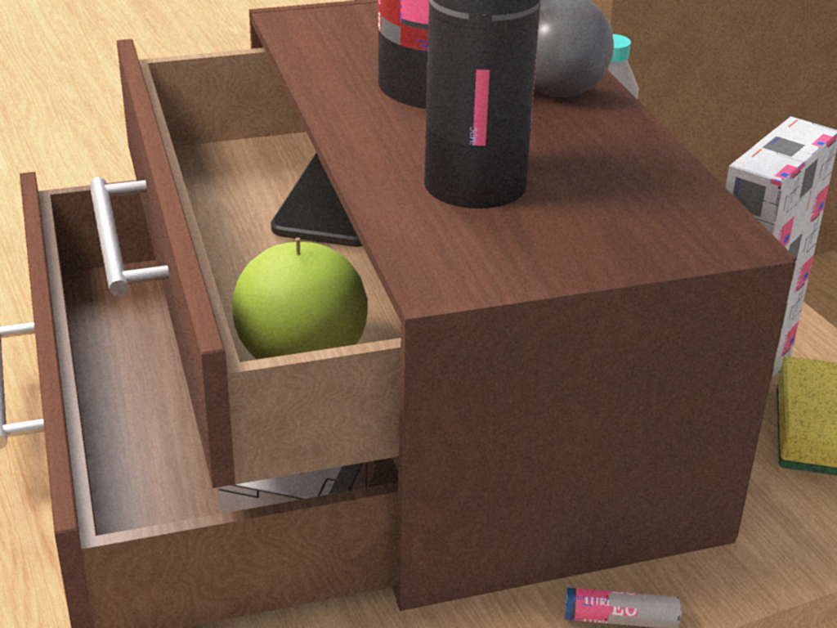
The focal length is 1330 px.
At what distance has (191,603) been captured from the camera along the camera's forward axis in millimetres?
742

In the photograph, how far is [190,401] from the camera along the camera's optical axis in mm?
918

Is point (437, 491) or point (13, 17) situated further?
point (13, 17)

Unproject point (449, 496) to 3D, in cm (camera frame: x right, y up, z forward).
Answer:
(1.7, -10.1, 73.5)

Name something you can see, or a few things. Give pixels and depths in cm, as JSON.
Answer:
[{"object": "battery", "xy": [622, 608], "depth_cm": 75.8}]

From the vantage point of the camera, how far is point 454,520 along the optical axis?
2.448 feet

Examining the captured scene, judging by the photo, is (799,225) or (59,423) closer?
(59,423)

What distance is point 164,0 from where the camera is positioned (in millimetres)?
1572

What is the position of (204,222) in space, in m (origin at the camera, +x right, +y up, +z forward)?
(-0.149, 0.064, 0.926)

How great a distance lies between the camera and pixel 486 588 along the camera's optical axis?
2.574ft

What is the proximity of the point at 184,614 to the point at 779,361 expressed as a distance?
473 mm

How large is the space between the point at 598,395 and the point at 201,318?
219 millimetres

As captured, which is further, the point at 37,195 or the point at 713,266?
the point at 37,195

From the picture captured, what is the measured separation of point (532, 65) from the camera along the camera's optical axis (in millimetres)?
724

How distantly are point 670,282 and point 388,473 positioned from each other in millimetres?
253

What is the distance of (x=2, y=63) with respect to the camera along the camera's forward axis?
4.628ft

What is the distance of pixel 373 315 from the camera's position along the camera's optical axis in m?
0.834

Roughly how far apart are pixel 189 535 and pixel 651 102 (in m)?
1.529
